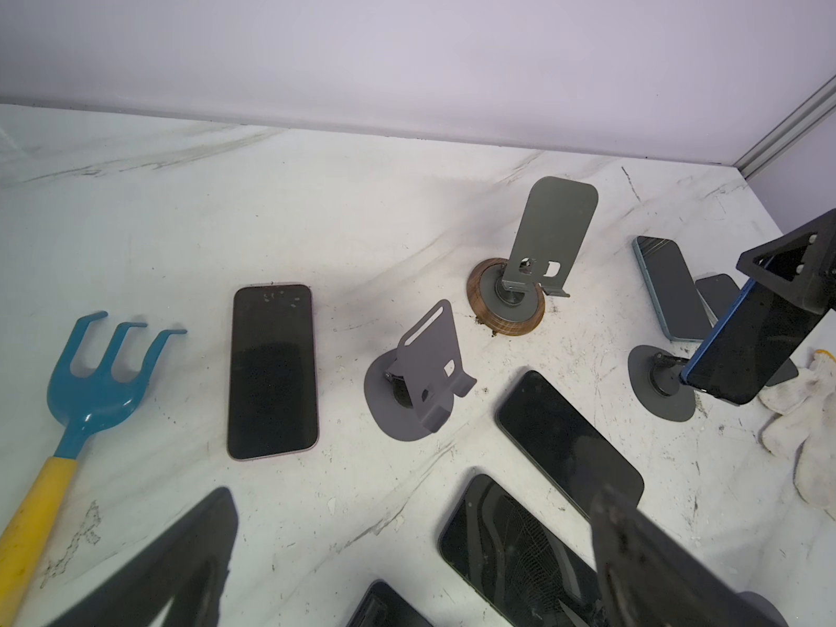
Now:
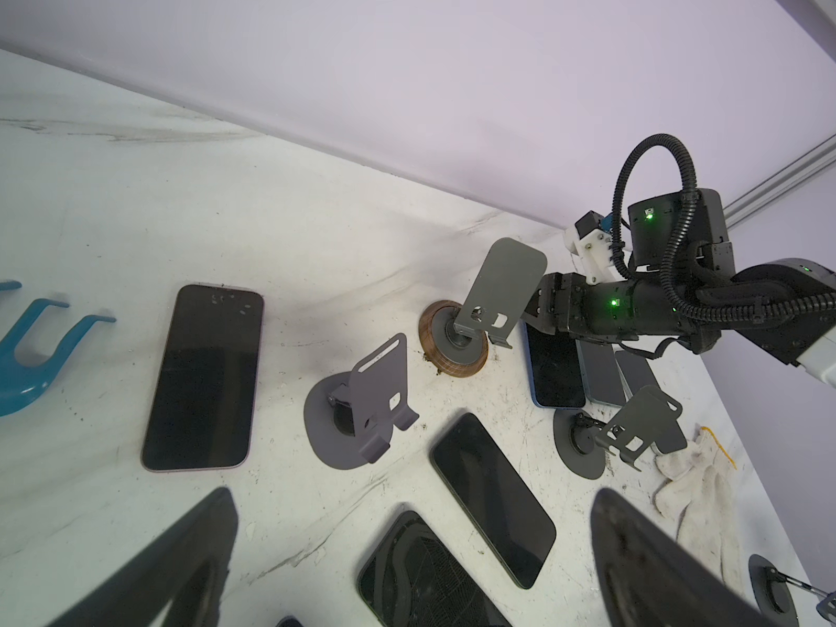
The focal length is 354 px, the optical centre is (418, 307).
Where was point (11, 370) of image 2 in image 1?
[112, 387]
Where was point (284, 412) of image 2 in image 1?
[346, 393]
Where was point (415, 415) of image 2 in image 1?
[473, 381]
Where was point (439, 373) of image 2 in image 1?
[494, 334]
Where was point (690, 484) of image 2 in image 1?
[806, 417]
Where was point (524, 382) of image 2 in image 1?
[589, 331]
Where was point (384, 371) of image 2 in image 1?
[432, 341]
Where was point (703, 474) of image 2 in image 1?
[822, 403]
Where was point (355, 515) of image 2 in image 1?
[427, 483]
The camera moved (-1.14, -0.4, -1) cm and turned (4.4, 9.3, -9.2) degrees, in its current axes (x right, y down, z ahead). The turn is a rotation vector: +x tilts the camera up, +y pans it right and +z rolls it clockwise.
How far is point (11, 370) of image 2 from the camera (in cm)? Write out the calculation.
Same point in image 1: (112, 387)
Lens distortion: small
With the camera's turn undone = (112, 387) rotated by (-4.4, -9.3, 9.2) degrees = (-27, 368)
Disparity in x = -27 - 11 = -38 px
Pixels from centre = -27 - 418 = -445 px
Depth = (focal length * move right - pixels from centre * move ahead) / disparity = (354 * (-1.14) - (-445) * (-1)) / (-38) = (-403.56 - 445) / (-38) = -848.56 / (-38) = 22.3 cm
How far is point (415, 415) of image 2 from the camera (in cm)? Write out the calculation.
Same point in image 1: (473, 381)
Lens distortion: small
With the camera's turn undone = (473, 381) rotated by (-4.4, -9.3, 9.2) degrees = (401, 412)
Disparity in x = 401 - 415 = -14 px
Pixels from centre = 401 - 418 = -17 px
Depth = (focal length * move right - pixels from centre * move ahead) / disparity = (354 * (-1.14) - (-17) * (-1)) / (-14) = (-403.56 - 17) / (-14) = -420.56 / (-14) = 30.0 cm
